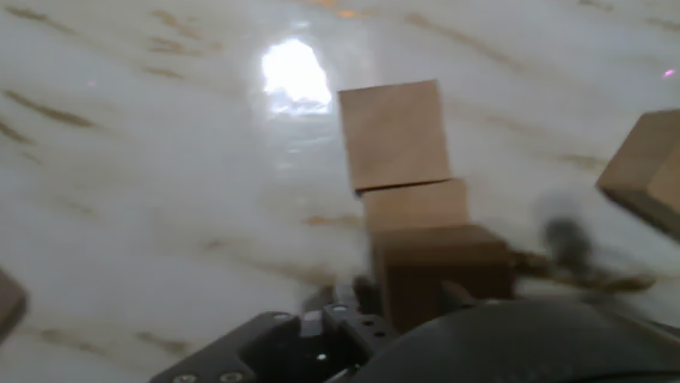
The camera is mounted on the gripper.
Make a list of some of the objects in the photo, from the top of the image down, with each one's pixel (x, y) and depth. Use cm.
brown cardboard box: [394, 134], 31.0 cm
brown cardboard box: [642, 177], 31.5 cm
brown cardboard box: [411, 266], 25.8 cm

